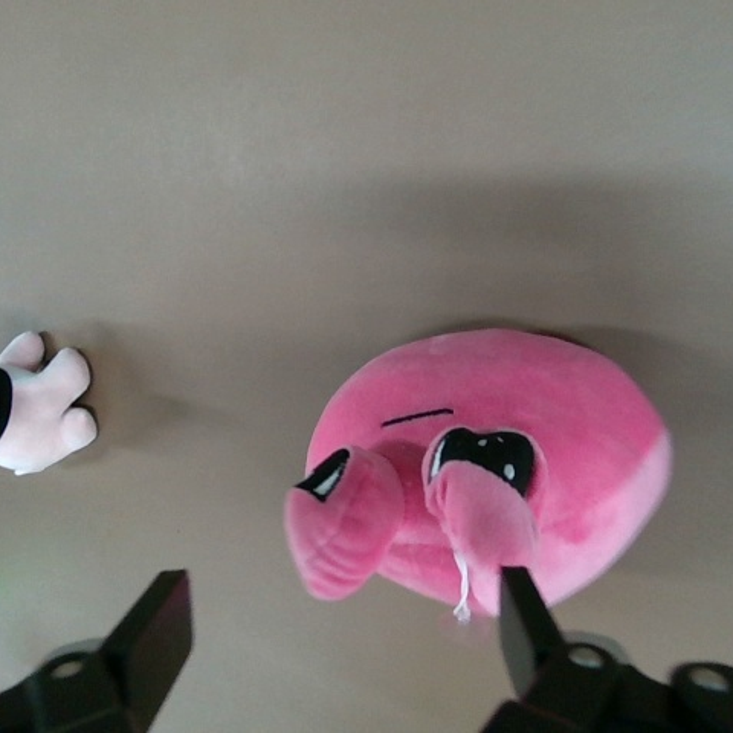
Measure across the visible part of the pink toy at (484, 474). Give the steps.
True span ≈ 16.6 cm
Endpoints: (309, 448), (658, 500)
Span in the image = √((658 − 309)² + (500 − 448)²) = 353 px
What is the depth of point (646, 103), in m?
0.296
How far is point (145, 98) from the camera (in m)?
0.426
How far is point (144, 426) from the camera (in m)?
0.526
